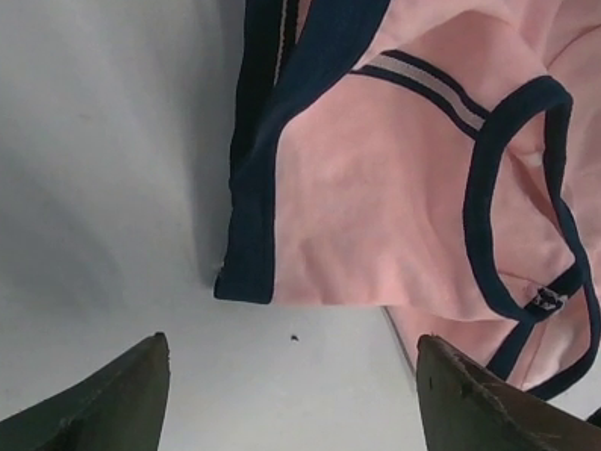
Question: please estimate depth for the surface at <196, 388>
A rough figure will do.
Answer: The depth is 7 inches.

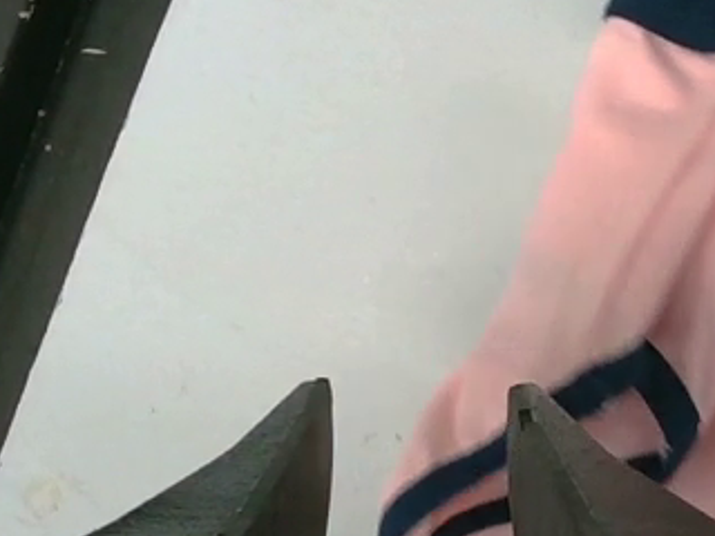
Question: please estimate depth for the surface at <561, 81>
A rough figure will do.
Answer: The depth is 9 inches.

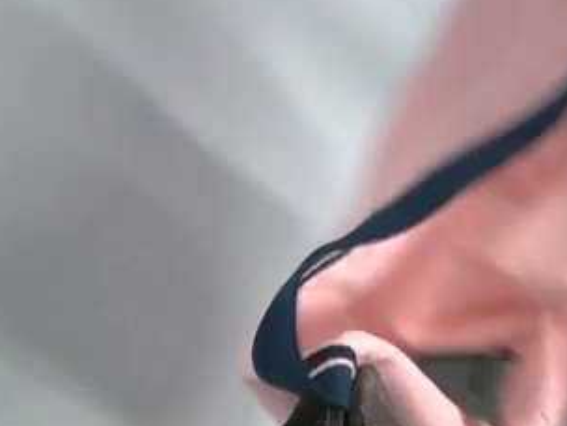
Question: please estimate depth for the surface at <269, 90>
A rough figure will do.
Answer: The depth is 14 inches.

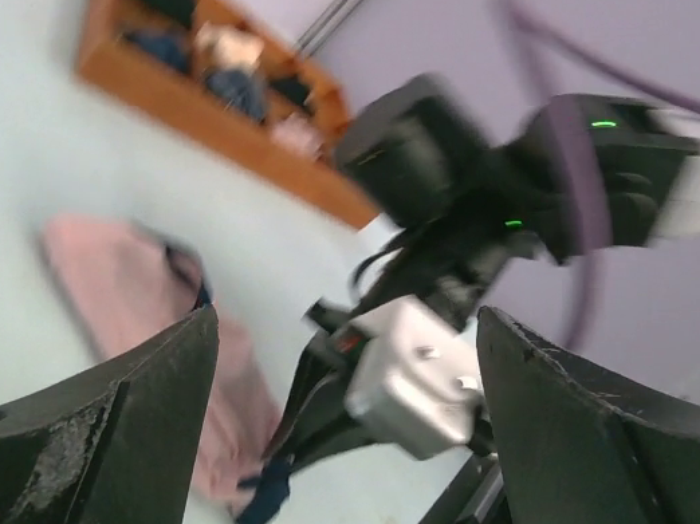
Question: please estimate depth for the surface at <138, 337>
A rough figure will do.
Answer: The depth is 13 inches.

